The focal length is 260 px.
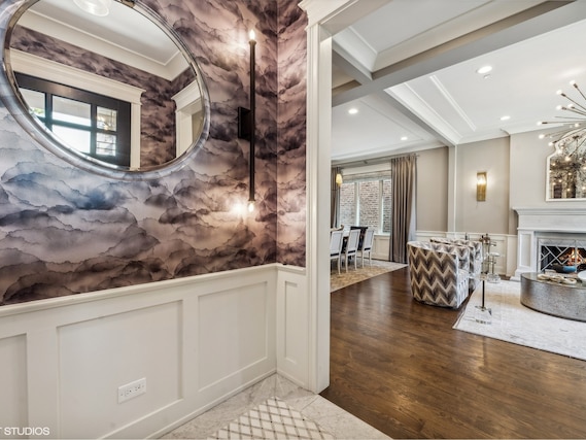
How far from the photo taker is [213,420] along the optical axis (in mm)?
1573

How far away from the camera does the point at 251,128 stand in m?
1.84

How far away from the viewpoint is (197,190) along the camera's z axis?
160cm

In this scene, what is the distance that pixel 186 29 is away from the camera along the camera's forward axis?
1555 mm

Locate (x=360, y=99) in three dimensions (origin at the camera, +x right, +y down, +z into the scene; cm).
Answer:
(108, -192, 415)

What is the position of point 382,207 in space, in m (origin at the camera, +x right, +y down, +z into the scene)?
(2.56, -0.35, 7.45)

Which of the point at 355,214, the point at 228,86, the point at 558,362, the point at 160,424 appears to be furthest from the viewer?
the point at 355,214

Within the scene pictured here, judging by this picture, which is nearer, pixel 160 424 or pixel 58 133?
pixel 58 133

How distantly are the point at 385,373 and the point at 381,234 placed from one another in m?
5.67

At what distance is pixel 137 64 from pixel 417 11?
2.47 metres

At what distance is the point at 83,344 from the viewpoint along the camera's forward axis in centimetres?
123

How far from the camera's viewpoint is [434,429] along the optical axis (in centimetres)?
151

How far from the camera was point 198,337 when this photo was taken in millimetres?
1610

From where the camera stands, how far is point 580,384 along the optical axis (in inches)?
74.8

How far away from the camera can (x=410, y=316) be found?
127 inches

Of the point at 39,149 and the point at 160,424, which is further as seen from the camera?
the point at 160,424

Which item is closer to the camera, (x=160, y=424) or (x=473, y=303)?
(x=160, y=424)

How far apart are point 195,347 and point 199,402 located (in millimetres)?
354

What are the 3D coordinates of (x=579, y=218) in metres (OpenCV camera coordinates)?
(5.00, -0.02, 4.54)

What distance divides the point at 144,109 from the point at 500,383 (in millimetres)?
2975

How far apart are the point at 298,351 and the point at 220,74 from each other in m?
1.99

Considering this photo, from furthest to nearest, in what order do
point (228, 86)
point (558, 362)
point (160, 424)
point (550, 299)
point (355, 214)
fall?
1. point (355, 214)
2. point (550, 299)
3. point (558, 362)
4. point (228, 86)
5. point (160, 424)

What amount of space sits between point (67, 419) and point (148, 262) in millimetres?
755
